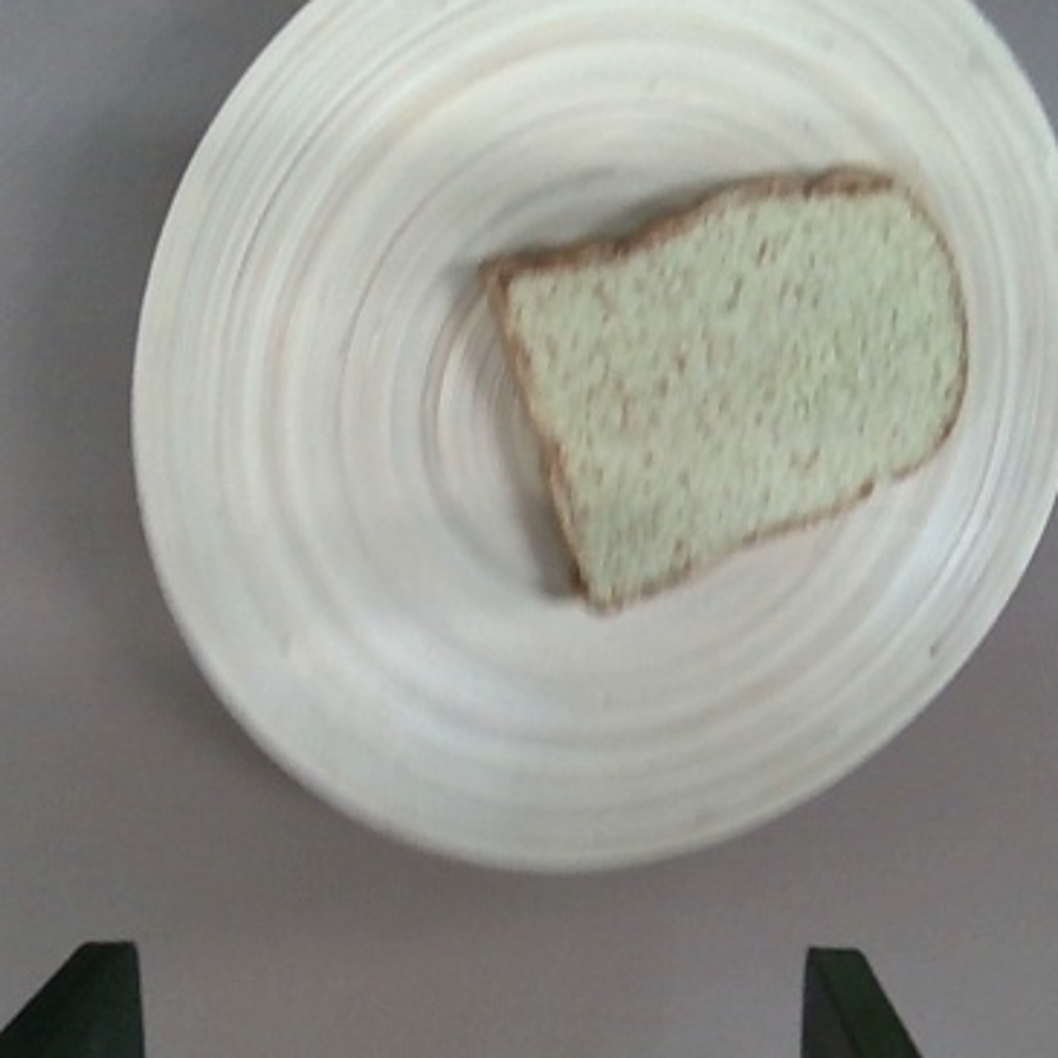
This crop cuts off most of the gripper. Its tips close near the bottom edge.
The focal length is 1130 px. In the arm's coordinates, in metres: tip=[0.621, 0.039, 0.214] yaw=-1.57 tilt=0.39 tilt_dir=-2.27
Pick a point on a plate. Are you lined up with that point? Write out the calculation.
Plate: at (563, 56)
Going straight down, the gripper lands at: (308, 588)
Offset right in the image: about 0.083 m
Offset up in the image: about 0.150 m
Image right, in the arm's axes = (cos(yaw), sin(yaw)) = (cos(-1.57), sin(-1.57)) = (0.001, -1.000)
Image up, in the arm's axes = (-sin(yaw), cos(yaw)) = (1.000, 0.001)
Move = offset right * image right + offset up * image up = 0.083 * (0.001, -1.000) + 0.150 * (1.000, 0.001) = (0.150, -0.083) m
Target = tip + move = (0.621, 0.039) + (0.150, -0.083) = (0.771, -0.044) m
Length of the move = sqrt(0.150^2 + (-0.083)^2) = 0.171 m
Lined up (within 0.02 m)? 0.171 >= 0.02, so no
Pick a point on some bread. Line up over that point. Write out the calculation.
Bread: at (737, 366)
Going straight down, the gripper lands at: (308, 588)
Offset right in the image: about 0.138 m
Offset up in the image: about 0.060 m
Image right, in the arm's axes = (cos(yaw), sin(yaw)) = (cos(-1.57), sin(-1.57)) = (0.001, -1.000)
Image up, in the arm's axes = (-sin(yaw), cos(yaw)) = (1.000, 0.001)
Move = offset right * image right + offset up * image up = 0.138 * (0.001, -1.000) + 0.060 * (1.000, 0.001) = (0.060, -0.138) m
Target = tip + move = (0.621, 0.039) + (0.060, -0.138) = (0.681, -0.099) m
Length of the move = sqrt(0.060^2 + (-0.138)^2) = 0.150 m
Lined up already (within 0.02 m)? 0.150 >= 0.02, so no
